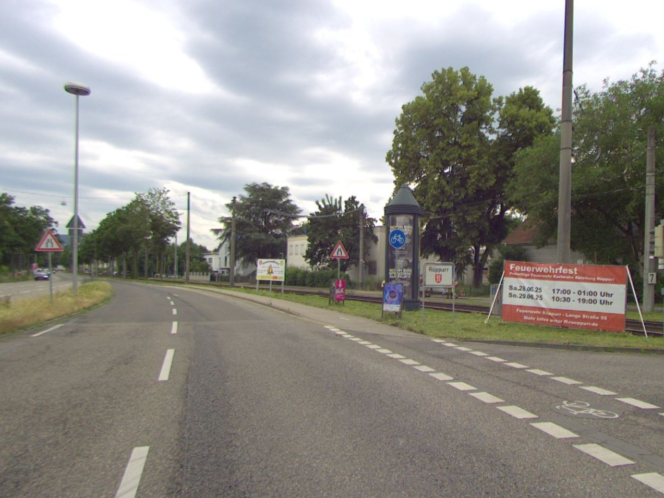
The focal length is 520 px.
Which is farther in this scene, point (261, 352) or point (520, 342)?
point (520, 342)

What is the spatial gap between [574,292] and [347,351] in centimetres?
781

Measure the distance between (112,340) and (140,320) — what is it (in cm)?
487

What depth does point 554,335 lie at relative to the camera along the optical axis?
11843mm

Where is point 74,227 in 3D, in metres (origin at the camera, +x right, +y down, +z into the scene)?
(-12.26, -0.97, 26.42)

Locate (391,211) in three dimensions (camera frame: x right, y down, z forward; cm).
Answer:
(254, -150, 2159)

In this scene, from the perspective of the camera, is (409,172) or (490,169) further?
(409,172)

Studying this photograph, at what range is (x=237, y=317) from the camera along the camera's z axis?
17.8 metres

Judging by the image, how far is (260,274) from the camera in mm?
39368

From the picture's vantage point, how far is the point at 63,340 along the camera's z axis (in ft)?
39.0

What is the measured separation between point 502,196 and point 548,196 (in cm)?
1502

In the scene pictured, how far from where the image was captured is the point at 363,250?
58.7 meters

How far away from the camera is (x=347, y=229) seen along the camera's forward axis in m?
65.2

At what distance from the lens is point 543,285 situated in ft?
47.7

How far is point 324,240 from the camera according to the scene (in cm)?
7243

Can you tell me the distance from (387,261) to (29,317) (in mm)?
12579

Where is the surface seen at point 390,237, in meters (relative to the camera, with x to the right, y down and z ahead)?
(1.91, -0.37, 16.55)

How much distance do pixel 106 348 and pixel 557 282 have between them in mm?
11518

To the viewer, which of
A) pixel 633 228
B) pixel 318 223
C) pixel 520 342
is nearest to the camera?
pixel 520 342

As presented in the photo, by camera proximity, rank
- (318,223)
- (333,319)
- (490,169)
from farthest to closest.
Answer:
1. (318,223)
2. (490,169)
3. (333,319)

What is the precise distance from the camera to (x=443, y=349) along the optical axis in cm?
1020

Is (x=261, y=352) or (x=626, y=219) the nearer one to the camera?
(x=261, y=352)

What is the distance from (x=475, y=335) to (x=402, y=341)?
6.15 ft
